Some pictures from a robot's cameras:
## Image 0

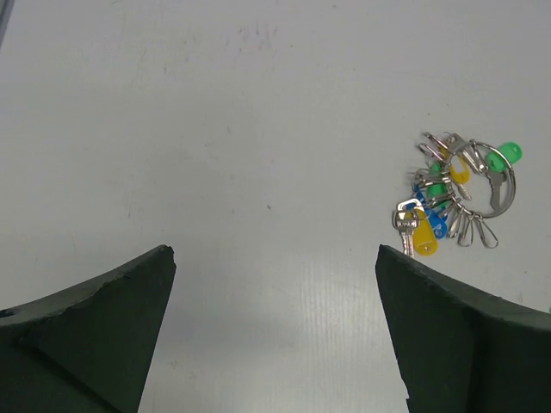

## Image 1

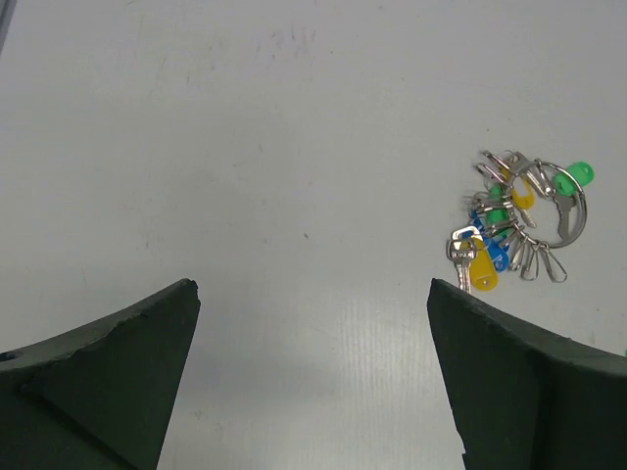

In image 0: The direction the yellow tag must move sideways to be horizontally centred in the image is left.
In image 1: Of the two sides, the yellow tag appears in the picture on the right.
